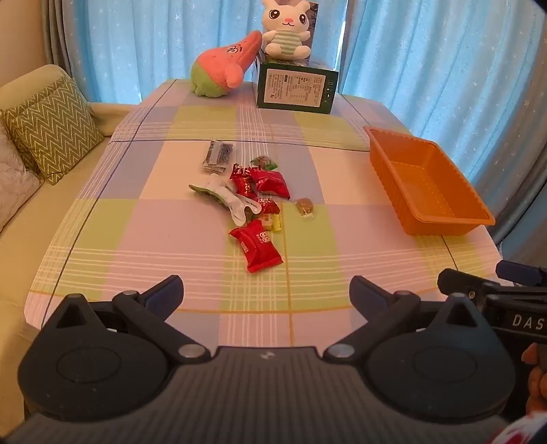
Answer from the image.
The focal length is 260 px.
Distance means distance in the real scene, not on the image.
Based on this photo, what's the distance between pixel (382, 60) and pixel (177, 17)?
Looks like 0.811 m.

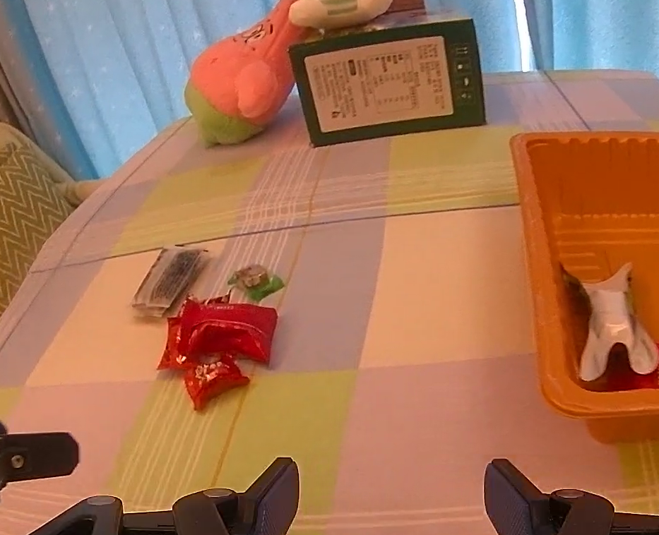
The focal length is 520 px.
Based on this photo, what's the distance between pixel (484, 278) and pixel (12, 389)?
Looks like 0.397 m.

